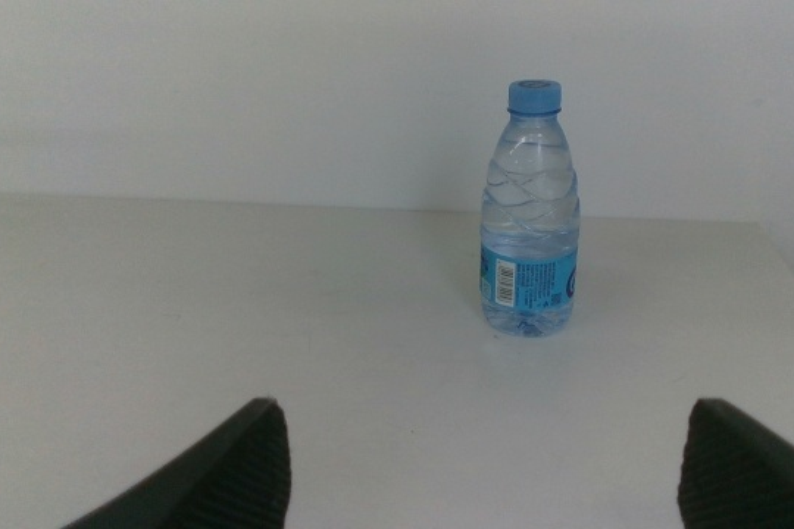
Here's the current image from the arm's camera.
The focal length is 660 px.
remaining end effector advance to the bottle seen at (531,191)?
about 0.296m
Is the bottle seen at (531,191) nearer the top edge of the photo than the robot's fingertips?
yes
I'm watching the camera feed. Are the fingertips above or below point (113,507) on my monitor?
above
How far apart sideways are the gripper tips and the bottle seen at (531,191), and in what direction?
right 0.040m
